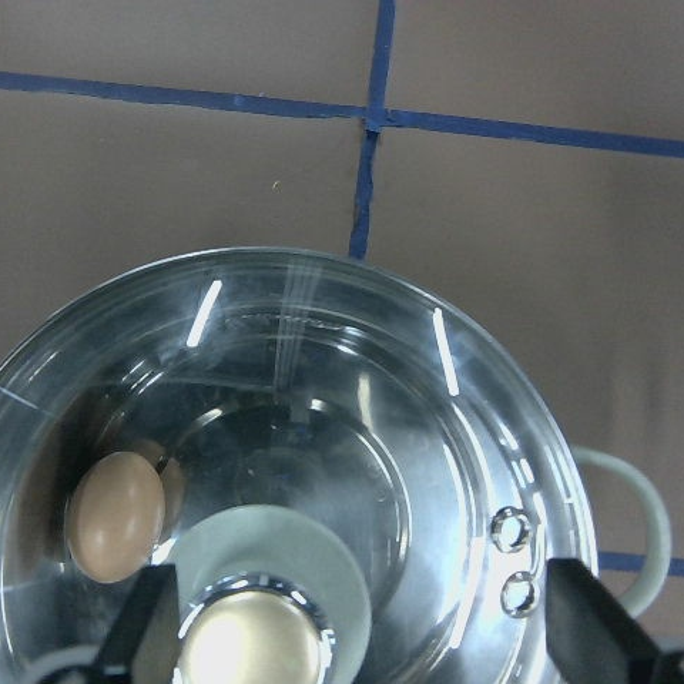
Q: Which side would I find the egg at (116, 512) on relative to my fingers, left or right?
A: left
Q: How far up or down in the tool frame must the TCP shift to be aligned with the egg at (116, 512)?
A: down 3.4cm
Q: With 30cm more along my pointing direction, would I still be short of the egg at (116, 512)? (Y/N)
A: N
